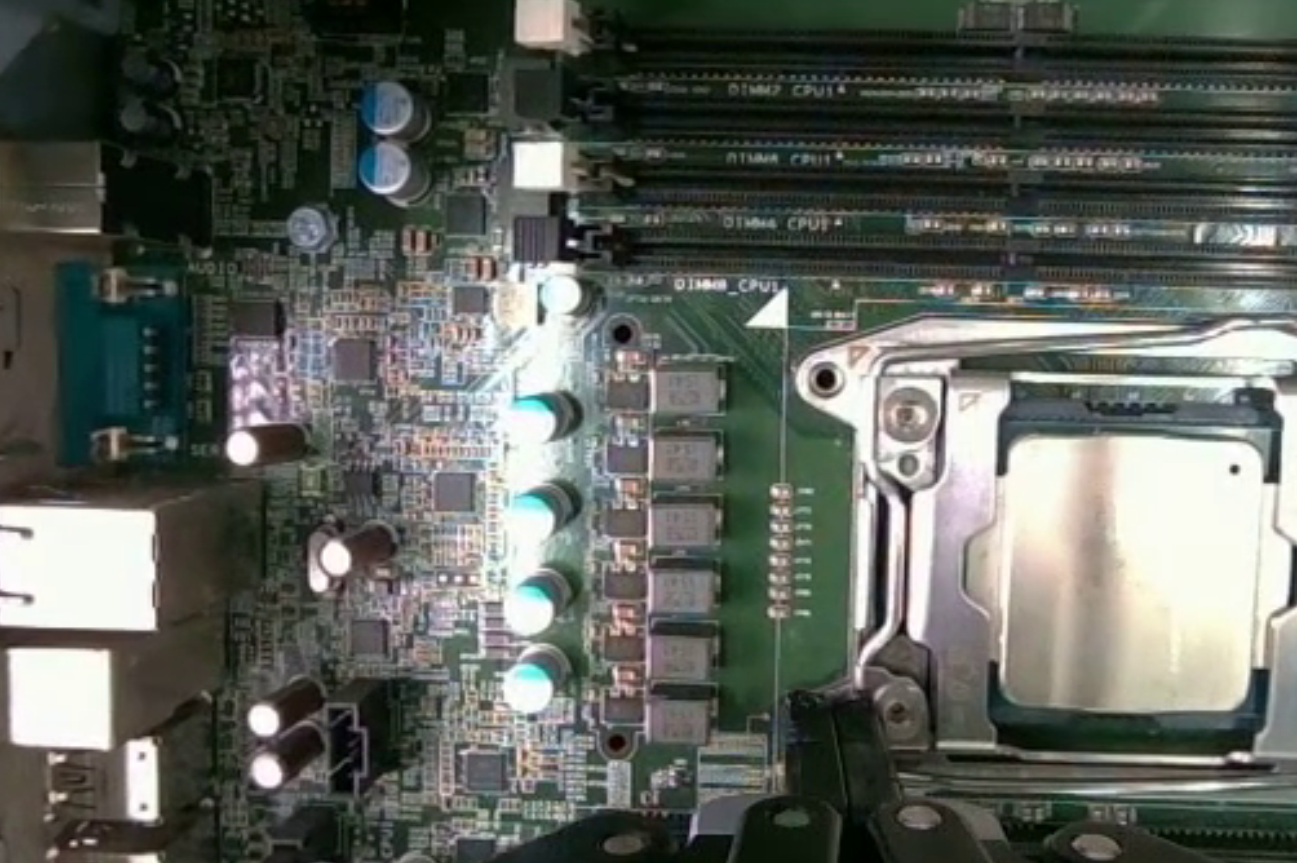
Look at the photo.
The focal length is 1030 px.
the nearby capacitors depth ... 6 in
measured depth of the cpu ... 6 in
